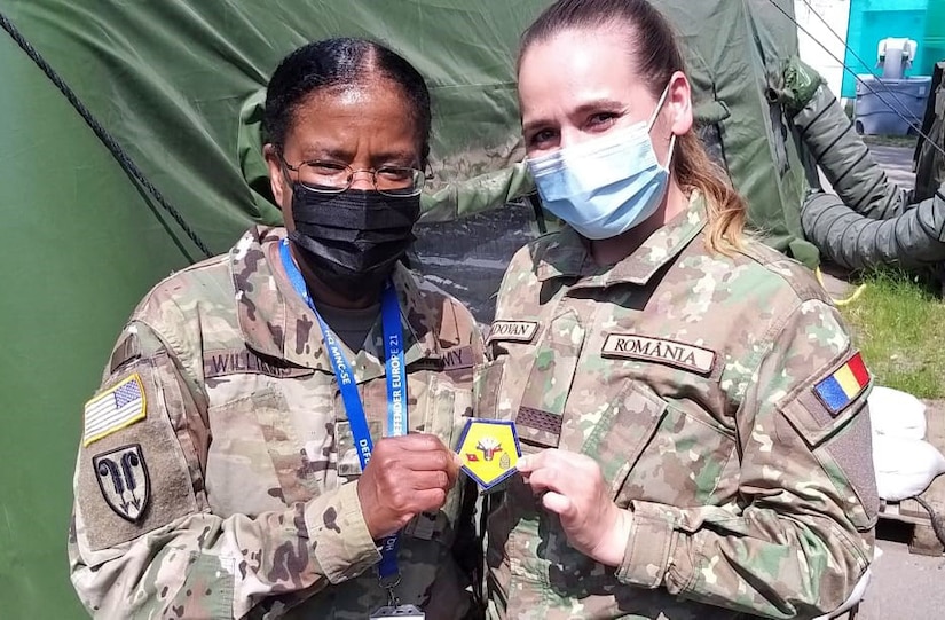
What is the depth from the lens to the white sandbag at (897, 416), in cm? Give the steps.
Edge pixels: (869, 412), (925, 412)
Actual span across the view: about 28.3 cm
Span in pixels = 925 - 869 = 56 px
Focal length: about 850 px
Distance = focal length * actual span / span in pixels = 850 * 28.3 / 56 = 429.6 cm
